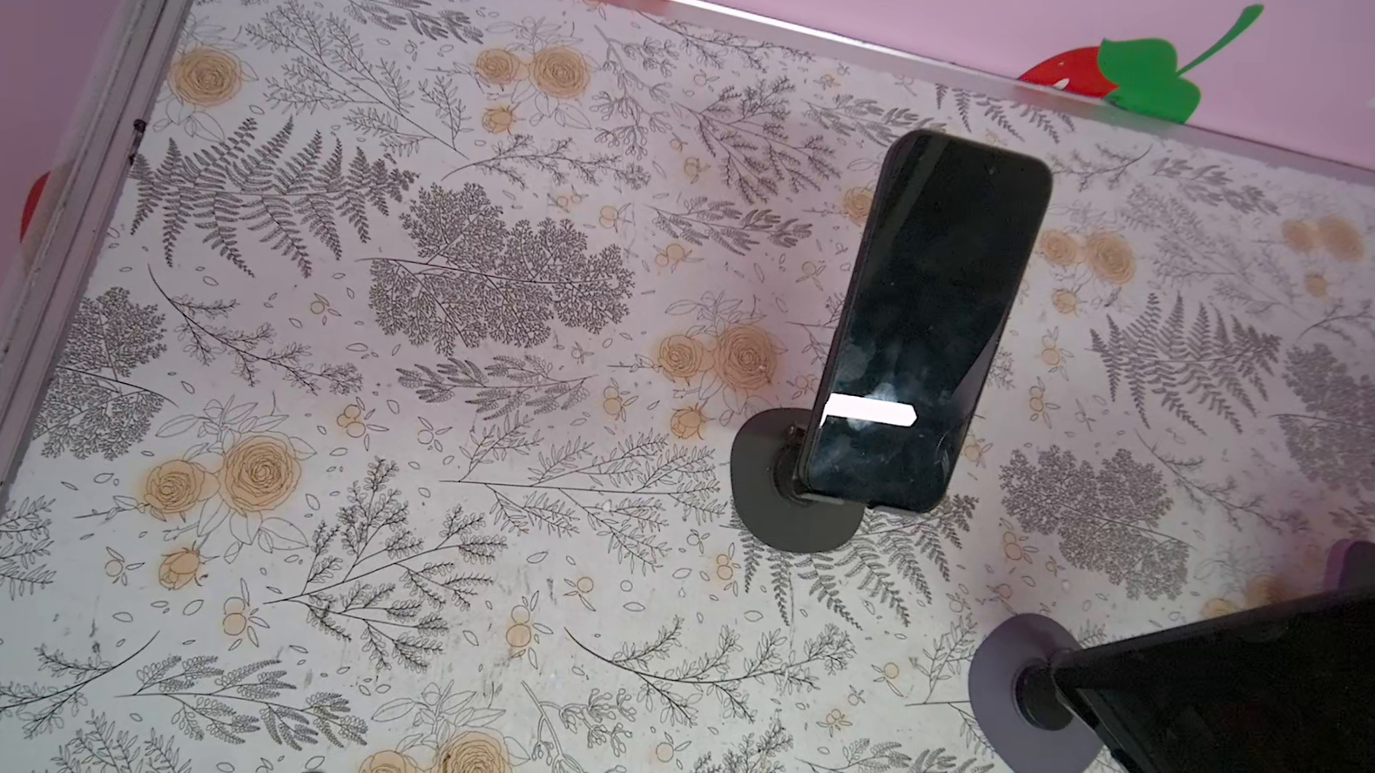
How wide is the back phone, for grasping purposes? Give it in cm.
7.0 centimeters
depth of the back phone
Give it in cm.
24.8 centimeters
